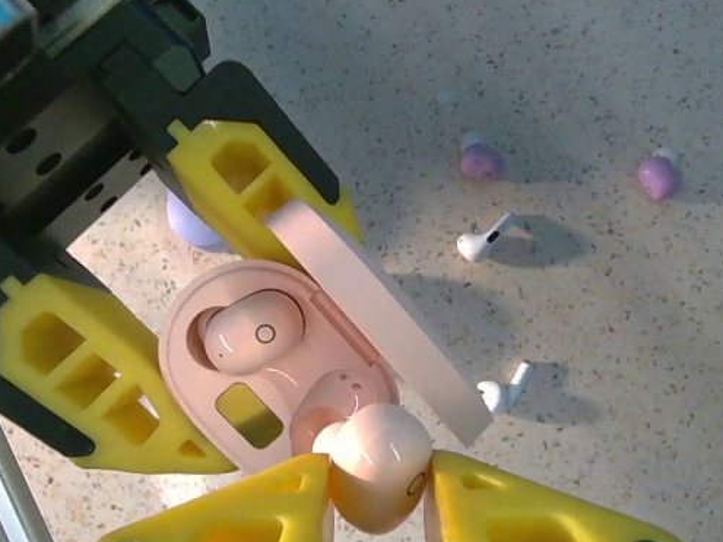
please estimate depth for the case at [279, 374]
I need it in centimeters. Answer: 12.4 centimeters
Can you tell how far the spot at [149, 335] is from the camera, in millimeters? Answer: 137 millimeters
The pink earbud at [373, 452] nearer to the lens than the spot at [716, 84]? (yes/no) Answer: yes
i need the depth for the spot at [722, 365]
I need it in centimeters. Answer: 26.3 centimeters
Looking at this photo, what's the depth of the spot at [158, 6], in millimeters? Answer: 133 millimeters
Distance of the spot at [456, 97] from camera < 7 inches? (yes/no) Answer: no
